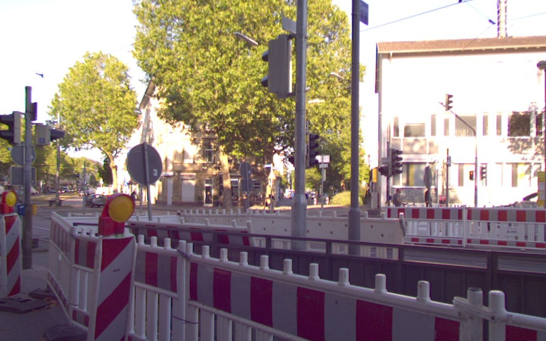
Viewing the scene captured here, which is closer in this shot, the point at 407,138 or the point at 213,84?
the point at 213,84

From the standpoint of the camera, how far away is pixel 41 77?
17.5 m

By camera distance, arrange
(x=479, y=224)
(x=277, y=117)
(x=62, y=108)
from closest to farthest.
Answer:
1. (x=479, y=224)
2. (x=277, y=117)
3. (x=62, y=108)

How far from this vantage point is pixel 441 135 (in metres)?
37.5

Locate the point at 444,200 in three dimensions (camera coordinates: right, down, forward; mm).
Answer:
(12229, 2051, 34898)

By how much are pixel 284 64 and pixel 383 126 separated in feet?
113

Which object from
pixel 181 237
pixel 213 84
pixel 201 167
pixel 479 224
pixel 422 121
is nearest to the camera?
pixel 181 237

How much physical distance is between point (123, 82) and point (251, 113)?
3417cm

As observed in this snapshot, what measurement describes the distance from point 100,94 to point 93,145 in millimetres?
6028

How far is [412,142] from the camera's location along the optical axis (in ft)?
124

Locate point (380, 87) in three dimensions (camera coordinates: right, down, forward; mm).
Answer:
(8921, -6714, 40936)

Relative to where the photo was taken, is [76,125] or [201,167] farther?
[76,125]

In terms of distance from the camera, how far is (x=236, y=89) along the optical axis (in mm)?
35664

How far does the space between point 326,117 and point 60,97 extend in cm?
4026

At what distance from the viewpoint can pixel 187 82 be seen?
33.9 m

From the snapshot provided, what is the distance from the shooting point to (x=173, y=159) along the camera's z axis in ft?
177

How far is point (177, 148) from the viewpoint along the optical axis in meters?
53.7

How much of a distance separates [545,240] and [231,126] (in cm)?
2757

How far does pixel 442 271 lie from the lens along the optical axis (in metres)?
9.41

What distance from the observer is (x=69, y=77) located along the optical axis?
66969mm

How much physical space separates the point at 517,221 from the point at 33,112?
34.3 ft

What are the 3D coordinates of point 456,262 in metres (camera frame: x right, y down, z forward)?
(4.04, 1.97, 10.73)

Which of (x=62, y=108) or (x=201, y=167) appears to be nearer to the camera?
(x=201, y=167)
